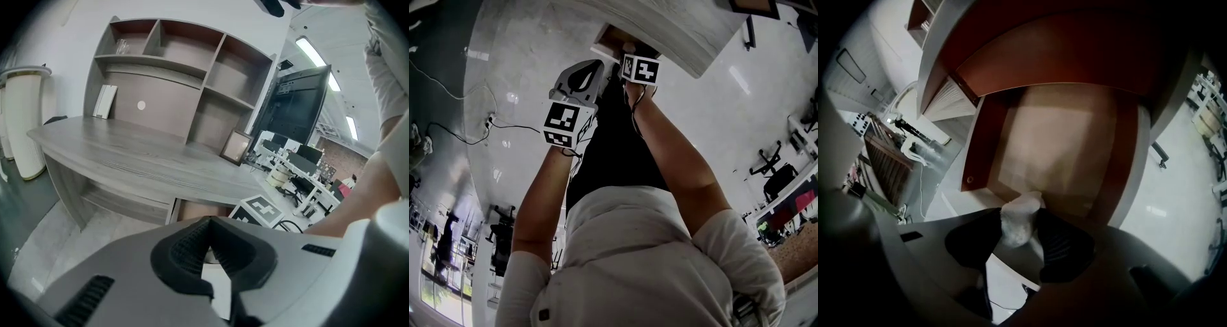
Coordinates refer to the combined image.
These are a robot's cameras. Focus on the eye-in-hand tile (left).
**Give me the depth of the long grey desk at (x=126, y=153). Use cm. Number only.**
25

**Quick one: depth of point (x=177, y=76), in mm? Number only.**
435

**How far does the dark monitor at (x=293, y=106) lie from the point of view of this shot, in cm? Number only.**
62

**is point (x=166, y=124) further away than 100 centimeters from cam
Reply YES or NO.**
NO

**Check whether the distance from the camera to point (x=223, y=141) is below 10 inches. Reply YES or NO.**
NO

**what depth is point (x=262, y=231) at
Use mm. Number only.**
68

